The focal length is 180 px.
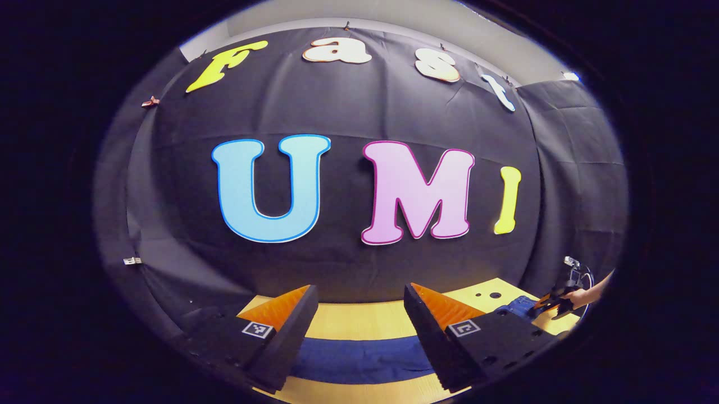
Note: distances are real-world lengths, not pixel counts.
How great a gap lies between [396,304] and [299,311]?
63.3 centimetres

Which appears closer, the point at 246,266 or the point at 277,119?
the point at 277,119

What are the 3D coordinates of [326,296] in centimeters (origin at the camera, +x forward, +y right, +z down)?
(55.0, -11.4, 36.2)

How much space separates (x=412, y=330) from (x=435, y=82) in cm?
95.2

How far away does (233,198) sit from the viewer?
394mm

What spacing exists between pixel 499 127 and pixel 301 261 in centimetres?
91.7

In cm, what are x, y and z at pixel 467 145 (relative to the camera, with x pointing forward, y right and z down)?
(47.6, 35.0, -22.4)

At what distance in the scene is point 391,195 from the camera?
45.9 centimetres

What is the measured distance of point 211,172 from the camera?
1.222ft

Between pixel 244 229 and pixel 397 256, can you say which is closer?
pixel 244 229

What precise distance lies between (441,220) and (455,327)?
47.8cm

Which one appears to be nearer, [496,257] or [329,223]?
[329,223]

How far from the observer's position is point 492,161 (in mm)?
497

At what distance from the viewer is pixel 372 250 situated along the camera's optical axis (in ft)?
1.623

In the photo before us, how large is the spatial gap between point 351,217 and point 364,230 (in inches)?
2.11

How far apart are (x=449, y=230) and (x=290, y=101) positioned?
637 mm

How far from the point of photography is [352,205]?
0.457 metres

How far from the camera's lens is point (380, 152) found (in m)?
0.440

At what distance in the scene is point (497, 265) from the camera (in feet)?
2.019

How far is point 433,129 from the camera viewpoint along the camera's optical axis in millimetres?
458

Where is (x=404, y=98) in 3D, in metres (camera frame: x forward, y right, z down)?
(0.439, 0.137, -0.367)
